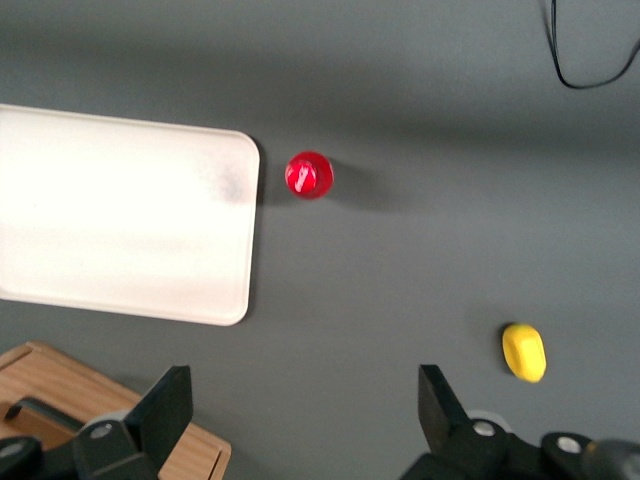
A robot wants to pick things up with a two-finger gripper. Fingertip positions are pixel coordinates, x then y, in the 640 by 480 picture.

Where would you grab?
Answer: [[491, 358], [550, 342]]

